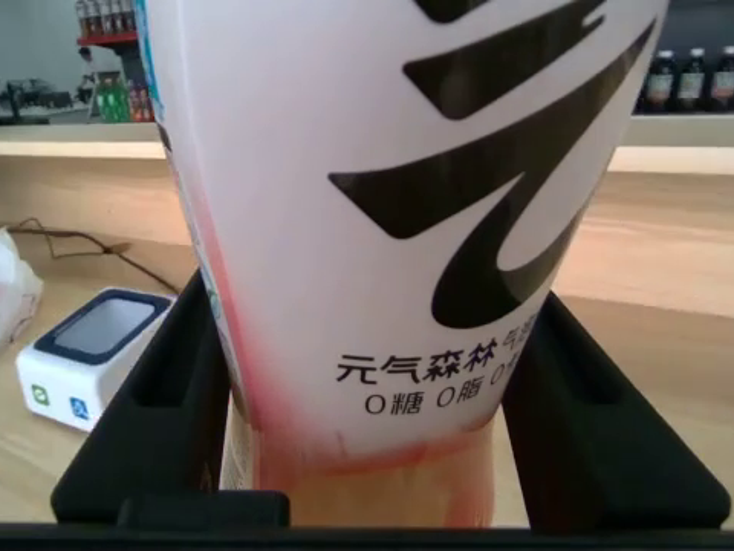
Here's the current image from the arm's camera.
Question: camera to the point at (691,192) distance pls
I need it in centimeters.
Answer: 44.8 cm

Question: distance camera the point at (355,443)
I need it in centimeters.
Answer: 8.3 cm

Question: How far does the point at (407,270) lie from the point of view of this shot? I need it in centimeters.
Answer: 6.2 cm

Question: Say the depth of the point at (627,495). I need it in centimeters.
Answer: 6.9 cm

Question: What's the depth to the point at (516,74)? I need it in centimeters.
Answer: 5.1 cm

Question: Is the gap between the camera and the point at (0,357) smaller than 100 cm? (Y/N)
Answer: Y

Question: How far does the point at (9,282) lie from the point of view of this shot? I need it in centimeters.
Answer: 52.9 cm

